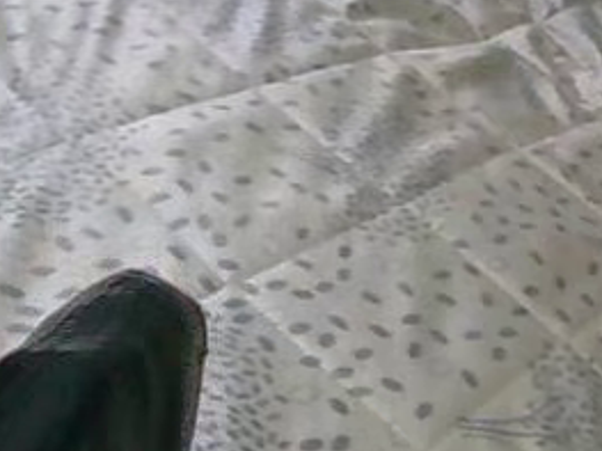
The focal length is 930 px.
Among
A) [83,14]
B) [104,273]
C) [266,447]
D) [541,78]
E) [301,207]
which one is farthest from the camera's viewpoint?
[541,78]

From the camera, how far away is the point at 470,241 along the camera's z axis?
16.89 inches

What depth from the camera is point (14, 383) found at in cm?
7.5

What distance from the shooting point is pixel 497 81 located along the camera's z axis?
554mm

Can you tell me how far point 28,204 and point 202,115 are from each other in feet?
0.336

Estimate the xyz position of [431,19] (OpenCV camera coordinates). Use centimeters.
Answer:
(8.3, -12.9, 58.7)

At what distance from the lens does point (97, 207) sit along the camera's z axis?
0.380 m

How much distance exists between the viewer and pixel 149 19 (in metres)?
0.492

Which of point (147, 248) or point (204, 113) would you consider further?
point (204, 113)

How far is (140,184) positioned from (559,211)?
211mm

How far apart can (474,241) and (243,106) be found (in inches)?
5.06

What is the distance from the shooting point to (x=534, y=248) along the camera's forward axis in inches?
17.32

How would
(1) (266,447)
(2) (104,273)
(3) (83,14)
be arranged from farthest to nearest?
(3) (83,14), (2) (104,273), (1) (266,447)

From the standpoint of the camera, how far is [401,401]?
13.62 inches

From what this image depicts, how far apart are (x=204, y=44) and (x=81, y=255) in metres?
0.168

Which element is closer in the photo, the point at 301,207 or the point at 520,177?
the point at 301,207

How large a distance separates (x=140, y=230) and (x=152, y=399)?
0.296 meters

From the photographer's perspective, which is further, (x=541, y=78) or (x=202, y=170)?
(x=541, y=78)

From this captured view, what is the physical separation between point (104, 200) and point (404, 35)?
24.8cm

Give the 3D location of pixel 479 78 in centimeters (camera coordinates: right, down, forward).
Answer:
(10.6, -8.7, 55.0)

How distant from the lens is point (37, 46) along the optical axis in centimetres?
44.8

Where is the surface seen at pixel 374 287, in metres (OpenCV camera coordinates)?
(0.031, 0.026, 0.389)

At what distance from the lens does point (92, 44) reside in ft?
1.514
